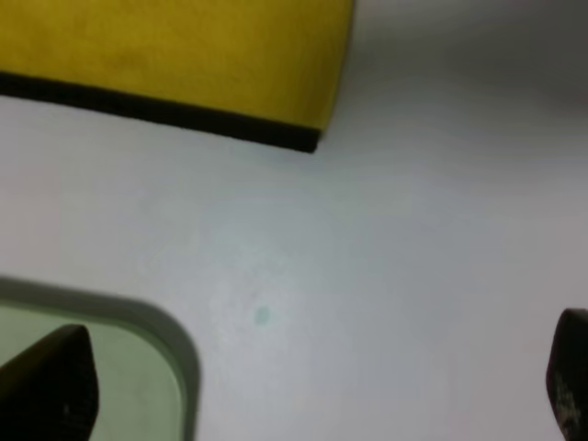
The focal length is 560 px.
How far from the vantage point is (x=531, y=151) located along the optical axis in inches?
9.00

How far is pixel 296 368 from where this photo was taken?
10.34 inches

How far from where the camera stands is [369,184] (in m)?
0.240

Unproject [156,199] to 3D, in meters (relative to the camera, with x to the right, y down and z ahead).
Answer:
(-0.062, -0.008, 0.255)

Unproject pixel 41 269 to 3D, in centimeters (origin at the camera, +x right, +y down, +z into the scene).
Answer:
(-12.0, 2.5, 27.0)

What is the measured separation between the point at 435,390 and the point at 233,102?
15.7 centimetres

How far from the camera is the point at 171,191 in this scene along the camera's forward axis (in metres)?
0.253

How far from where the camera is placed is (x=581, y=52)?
0.218m

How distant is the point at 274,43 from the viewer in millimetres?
231

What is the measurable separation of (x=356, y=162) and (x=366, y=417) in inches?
4.71

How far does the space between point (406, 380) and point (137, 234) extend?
141 mm

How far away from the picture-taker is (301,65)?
23.1cm

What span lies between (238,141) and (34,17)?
100 mm

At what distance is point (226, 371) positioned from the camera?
268 mm

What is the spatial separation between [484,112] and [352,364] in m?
0.125

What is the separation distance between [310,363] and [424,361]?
52 millimetres

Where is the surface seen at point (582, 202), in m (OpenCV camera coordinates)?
(0.118, -0.006, 0.230)

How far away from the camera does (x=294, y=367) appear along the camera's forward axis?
263mm
